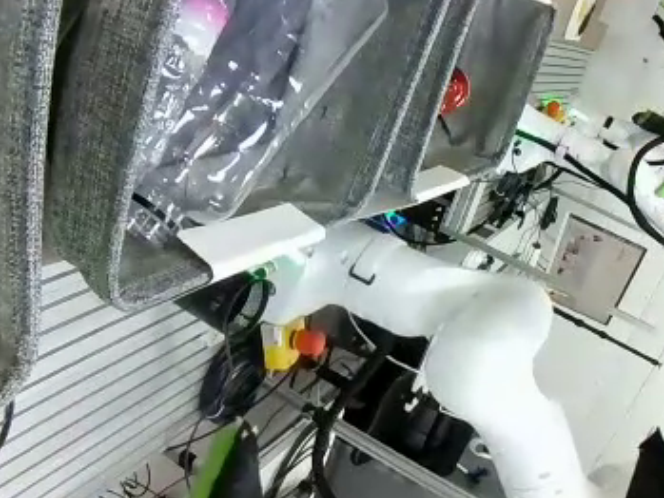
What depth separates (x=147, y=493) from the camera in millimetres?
1003

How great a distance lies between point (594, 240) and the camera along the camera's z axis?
2.582 meters

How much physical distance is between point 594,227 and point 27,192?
101.66 inches

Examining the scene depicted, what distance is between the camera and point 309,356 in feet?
3.432

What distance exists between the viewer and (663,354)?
9.890 feet

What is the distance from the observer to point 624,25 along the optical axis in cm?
277.9

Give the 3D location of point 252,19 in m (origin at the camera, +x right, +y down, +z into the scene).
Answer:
(-0.054, -0.149, 0.431)

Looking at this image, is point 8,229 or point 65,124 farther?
point 65,124

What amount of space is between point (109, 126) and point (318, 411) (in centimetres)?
86.6

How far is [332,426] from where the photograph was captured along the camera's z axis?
1.149 meters

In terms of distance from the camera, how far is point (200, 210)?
437 millimetres

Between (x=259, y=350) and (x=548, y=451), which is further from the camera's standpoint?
(x=259, y=350)

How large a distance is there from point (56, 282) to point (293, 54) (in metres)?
0.320

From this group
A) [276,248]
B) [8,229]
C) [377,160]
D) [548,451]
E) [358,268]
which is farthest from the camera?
[358,268]

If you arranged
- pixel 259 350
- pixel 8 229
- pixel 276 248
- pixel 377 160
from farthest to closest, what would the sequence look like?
1. pixel 259 350
2. pixel 377 160
3. pixel 276 248
4. pixel 8 229

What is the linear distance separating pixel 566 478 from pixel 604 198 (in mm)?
1969

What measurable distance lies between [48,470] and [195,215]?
1.616 feet

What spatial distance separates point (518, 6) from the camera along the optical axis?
78.8 centimetres

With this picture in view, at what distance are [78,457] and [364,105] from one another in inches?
22.14

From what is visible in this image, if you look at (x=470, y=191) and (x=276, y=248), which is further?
(x=470, y=191)

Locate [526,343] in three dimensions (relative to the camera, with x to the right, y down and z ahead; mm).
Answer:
(229, 111, 789)

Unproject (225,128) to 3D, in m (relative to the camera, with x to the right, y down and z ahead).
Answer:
(-0.072, -0.081, 0.456)

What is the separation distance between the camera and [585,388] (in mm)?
3260
